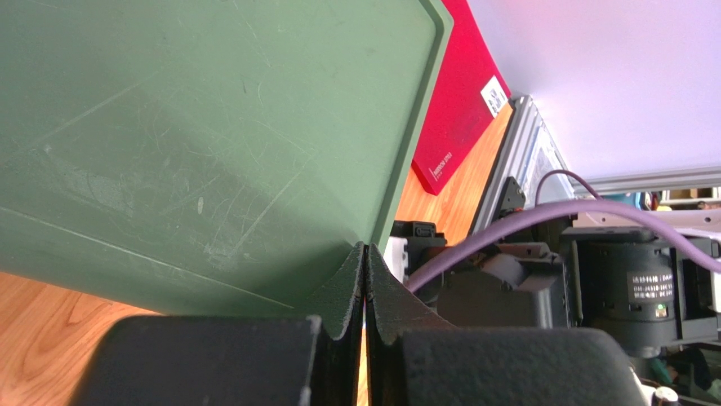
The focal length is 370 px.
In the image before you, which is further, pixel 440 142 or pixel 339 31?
pixel 440 142

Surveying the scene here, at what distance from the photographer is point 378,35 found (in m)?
0.160

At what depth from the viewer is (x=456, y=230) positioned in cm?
56.9

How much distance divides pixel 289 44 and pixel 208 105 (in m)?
0.039

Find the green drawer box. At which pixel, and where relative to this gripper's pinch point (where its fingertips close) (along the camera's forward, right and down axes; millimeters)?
[212,127], offset (-38, -46, -43)

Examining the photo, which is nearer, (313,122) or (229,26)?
(229,26)

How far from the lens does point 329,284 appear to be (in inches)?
4.06

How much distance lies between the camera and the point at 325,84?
0.141 metres

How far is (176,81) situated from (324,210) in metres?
0.063

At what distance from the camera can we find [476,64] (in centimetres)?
61.9

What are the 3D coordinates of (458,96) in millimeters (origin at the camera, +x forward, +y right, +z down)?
(575, 146, -174)

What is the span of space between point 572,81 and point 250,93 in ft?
2.464

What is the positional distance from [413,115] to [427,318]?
0.115 meters

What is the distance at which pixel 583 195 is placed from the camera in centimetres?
89.1

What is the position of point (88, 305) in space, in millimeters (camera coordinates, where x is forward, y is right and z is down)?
(259, -199, 70)

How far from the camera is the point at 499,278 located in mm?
211

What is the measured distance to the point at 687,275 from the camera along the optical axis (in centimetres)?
22.8

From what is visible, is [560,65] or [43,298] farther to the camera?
[560,65]
